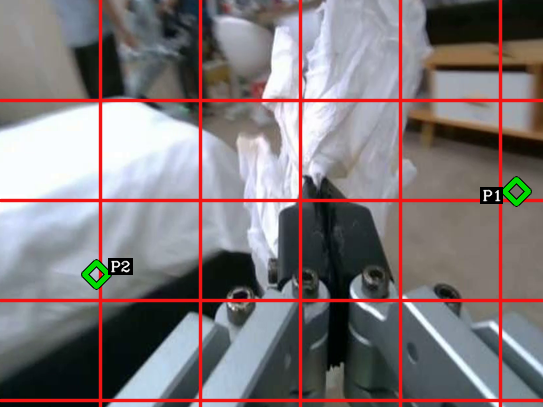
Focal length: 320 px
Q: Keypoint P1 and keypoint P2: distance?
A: 1.473 m
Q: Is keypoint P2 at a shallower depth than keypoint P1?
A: yes
